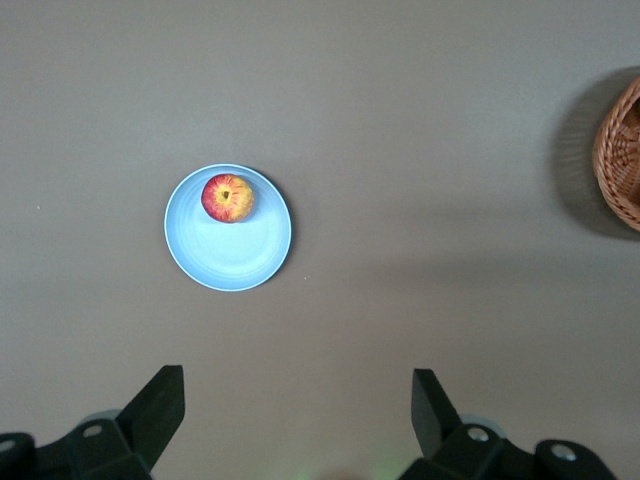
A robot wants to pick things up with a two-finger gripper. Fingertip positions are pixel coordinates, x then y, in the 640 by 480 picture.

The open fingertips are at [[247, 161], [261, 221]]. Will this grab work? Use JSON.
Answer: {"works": false, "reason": "slips"}

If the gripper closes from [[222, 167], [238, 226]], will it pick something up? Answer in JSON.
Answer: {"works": true}

